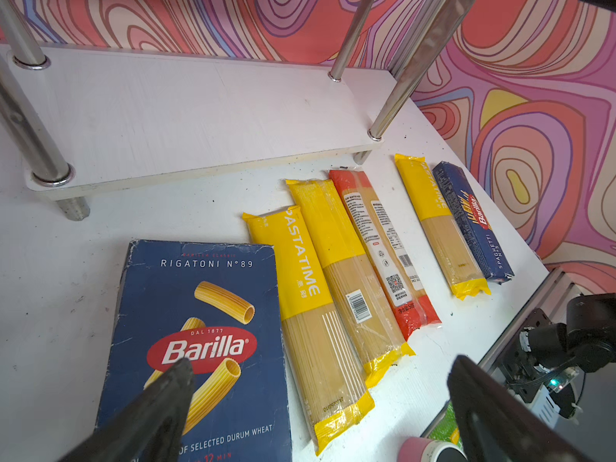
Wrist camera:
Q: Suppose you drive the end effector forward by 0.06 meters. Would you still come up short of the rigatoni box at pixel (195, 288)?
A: Yes.
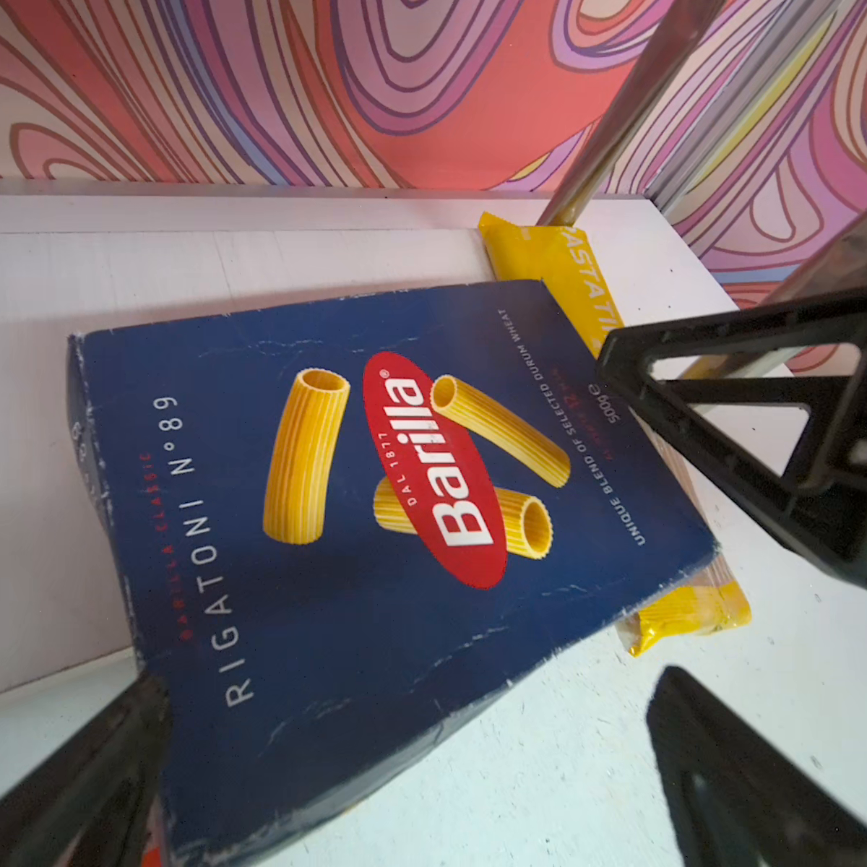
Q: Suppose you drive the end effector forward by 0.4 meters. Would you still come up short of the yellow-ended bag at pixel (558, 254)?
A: No.
